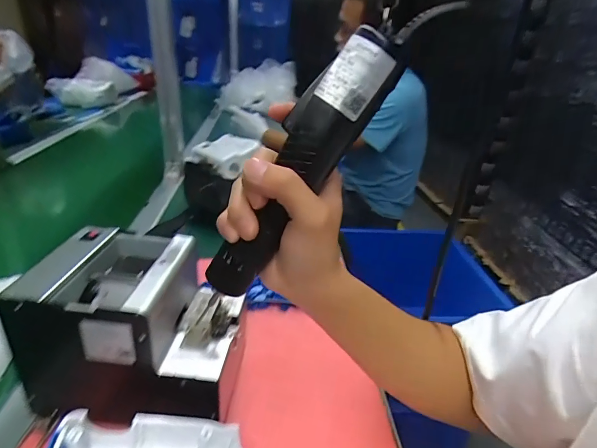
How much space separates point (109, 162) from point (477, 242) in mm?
2208

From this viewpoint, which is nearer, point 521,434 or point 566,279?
point 521,434

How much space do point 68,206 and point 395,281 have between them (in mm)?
1849

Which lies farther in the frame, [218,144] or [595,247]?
[595,247]

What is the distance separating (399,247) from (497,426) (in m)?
0.907

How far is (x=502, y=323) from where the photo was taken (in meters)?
0.322

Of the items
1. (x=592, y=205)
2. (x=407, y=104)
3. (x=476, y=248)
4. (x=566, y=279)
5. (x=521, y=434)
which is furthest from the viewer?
(x=476, y=248)

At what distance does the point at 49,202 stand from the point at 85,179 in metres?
0.217

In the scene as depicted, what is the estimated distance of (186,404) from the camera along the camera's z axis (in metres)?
0.405

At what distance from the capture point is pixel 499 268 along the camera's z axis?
2.148 metres

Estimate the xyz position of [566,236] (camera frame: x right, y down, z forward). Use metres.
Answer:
(1.102, 0.052, 1.539)

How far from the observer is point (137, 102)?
209.7 cm

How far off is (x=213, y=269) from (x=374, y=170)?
1092mm

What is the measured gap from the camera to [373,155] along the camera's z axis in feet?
4.047

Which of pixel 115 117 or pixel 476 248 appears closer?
pixel 115 117

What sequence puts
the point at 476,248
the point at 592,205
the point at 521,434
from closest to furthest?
1. the point at 521,434
2. the point at 592,205
3. the point at 476,248

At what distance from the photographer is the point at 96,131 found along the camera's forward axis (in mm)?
1968

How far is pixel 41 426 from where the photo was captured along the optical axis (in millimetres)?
342

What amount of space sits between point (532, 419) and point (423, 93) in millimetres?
976

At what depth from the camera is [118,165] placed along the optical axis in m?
2.202

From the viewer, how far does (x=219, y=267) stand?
26.6 centimetres

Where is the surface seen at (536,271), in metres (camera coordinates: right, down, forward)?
(1.089, 0.218, 1.715)

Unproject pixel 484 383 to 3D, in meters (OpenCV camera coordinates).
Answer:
(0.149, 0.128, 0.302)
